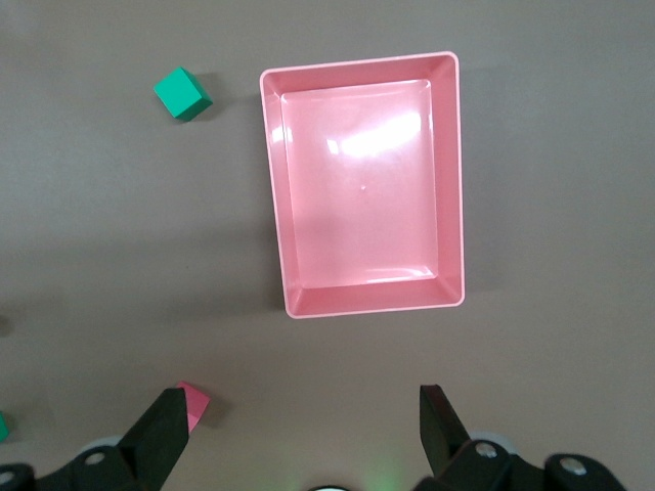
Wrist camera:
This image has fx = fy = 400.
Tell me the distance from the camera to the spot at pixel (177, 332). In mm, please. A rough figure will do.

Around 654 millimetres

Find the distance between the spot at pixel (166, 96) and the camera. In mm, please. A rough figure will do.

Around 530 millimetres

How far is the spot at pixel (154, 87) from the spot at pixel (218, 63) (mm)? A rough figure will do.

Around 102 millimetres

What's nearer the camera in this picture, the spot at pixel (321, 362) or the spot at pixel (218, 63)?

The spot at pixel (218, 63)

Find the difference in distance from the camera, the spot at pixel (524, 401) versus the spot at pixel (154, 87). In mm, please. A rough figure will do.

Around 88 millimetres

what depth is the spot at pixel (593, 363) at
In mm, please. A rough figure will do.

Around 648 millimetres

